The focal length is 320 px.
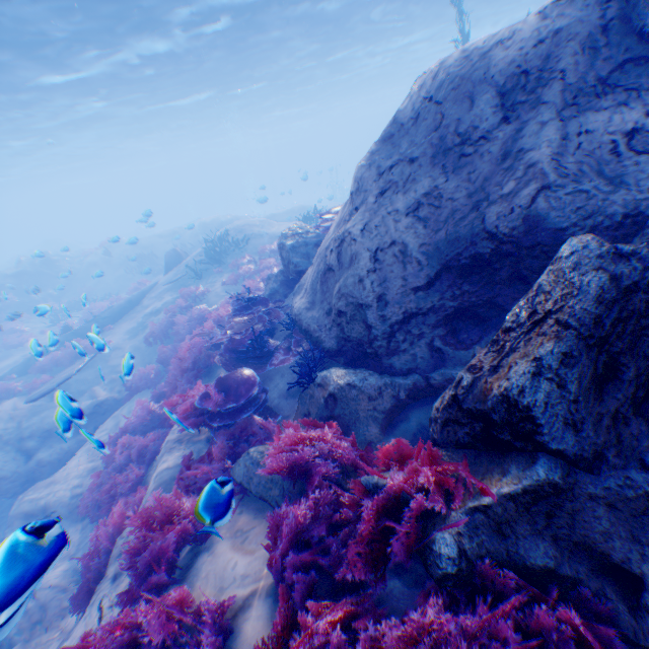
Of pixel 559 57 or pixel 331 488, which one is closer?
pixel 331 488

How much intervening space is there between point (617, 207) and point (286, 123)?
68.0 meters

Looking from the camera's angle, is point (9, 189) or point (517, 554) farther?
point (9, 189)

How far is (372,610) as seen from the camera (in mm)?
2533

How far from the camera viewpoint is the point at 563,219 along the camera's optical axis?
3.35 meters

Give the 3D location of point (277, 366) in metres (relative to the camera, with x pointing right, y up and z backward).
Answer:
(-1.02, -0.91, -7.02)

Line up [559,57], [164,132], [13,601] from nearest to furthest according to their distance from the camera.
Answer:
[13,601] → [559,57] → [164,132]

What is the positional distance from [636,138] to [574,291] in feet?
8.60

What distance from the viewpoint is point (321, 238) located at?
28.7 ft

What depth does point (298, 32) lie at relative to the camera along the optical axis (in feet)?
67.8

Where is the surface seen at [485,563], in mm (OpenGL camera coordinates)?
(1151, -1710, -2324)

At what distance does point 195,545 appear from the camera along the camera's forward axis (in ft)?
14.1

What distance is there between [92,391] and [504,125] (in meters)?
14.6

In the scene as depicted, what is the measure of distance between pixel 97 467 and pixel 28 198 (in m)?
93.0

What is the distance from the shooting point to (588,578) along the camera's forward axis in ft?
7.68

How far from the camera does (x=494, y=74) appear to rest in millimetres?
4191

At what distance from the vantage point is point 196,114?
35.0 meters

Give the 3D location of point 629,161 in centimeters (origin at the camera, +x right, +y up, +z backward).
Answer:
(327, 175, -348)

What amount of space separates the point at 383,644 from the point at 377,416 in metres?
2.75

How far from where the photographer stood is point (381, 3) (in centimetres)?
1952

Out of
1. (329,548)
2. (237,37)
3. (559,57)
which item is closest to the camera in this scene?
(329,548)

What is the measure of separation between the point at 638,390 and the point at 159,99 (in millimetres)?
34900

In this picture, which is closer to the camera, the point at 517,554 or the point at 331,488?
the point at 517,554
